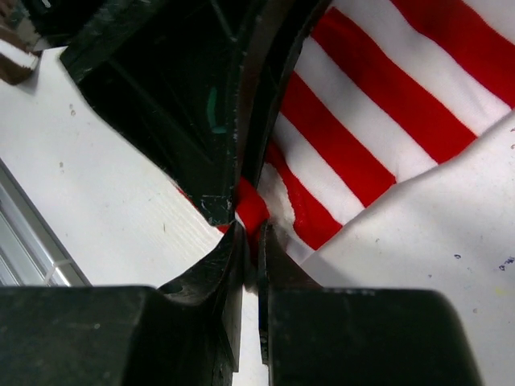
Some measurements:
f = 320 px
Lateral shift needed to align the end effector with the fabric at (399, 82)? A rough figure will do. Maybe 6 cm to the right.
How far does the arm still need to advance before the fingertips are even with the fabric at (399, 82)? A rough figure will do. Roughly 3 cm.
